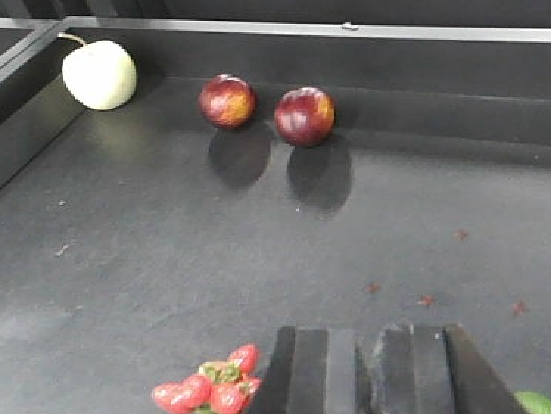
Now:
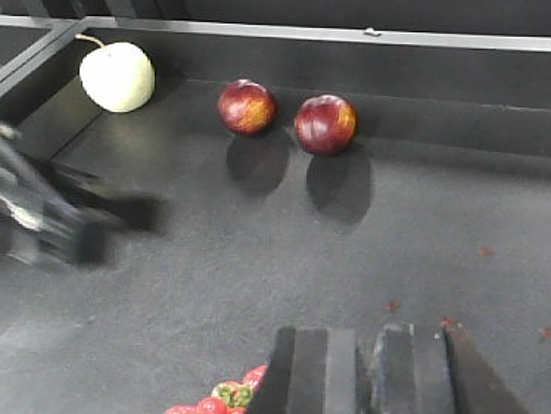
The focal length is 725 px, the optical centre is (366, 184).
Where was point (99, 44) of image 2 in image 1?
[81, 43]
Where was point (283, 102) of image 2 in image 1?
[264, 96]
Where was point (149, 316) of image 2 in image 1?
[135, 303]
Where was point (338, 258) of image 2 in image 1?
[319, 244]
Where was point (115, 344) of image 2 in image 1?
[102, 331]
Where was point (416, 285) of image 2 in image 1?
[394, 267]
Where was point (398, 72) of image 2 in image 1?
[375, 65]
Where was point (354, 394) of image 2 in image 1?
on the gripper
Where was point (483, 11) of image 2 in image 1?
[457, 4]
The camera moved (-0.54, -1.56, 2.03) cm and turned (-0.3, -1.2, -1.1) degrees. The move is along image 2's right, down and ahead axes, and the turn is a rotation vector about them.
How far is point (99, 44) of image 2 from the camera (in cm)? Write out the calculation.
In image 1: (81, 43)
Lens distortion: small
Corrected for the turn = (81, 43) rotated by (0.3, 1.2, 1.1) degrees = (101, 35)
Shift in y = 35 - 44 = -9 px, too small to triangulate
Depth by eye: about 95.4 cm
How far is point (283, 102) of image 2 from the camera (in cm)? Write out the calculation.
In image 1: (264, 96)
Lens distortion: small
Corrected for the turn = (264, 96) rotated by (0.3, 1.2, 1.1) degrees = (281, 91)
Shift in y = 91 - 102 = -11 px
Pixels from centre = 91 - 184 = -93 px
Depth = (focal length * move down - pixels from centre * move ahead) / shift = (725 * (-1.56) - (-93) * 2.03) / (-11) = (-1131 - (-188.79)) / (-11) = -942.21 / (-11) = 85.7 cm
